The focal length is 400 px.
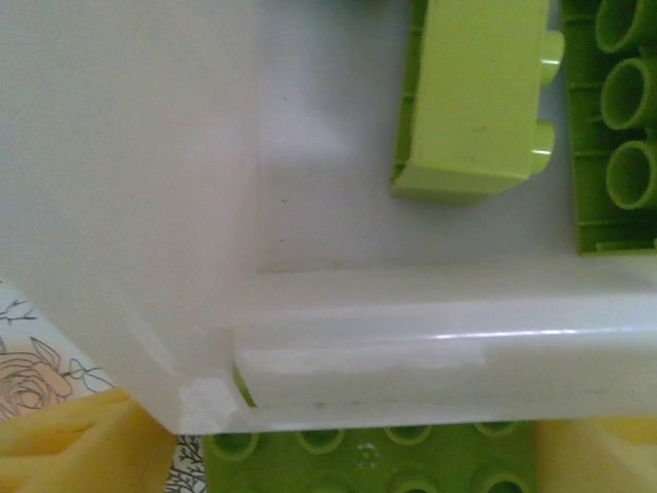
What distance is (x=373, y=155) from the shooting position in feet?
0.31

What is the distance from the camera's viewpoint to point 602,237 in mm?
89

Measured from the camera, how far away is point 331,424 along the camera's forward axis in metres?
0.07

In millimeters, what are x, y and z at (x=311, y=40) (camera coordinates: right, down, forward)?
(-5, -50, 96)

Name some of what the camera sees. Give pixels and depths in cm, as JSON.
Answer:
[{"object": "darker green brick", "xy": [616, 123], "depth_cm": 7.9}, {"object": "white tray", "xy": [431, 349], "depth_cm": 5.4}, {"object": "lime-green brick", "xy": [370, 464], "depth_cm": 7.4}]

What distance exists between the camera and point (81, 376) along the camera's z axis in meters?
0.10

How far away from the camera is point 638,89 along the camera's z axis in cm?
7.8

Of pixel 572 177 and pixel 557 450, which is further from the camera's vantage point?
pixel 572 177

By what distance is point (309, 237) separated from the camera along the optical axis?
9.5cm

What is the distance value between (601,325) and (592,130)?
5.7 cm

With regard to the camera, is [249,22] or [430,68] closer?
[430,68]

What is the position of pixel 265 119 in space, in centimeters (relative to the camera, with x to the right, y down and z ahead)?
(-1.6, -3.1, 9.6)

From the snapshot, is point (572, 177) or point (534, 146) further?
point (572, 177)

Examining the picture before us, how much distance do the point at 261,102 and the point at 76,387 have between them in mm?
83

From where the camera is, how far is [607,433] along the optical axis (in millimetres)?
64

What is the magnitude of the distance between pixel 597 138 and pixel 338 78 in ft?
0.20

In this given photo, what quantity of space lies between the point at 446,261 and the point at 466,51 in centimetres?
4.6

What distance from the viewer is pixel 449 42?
2.53 inches
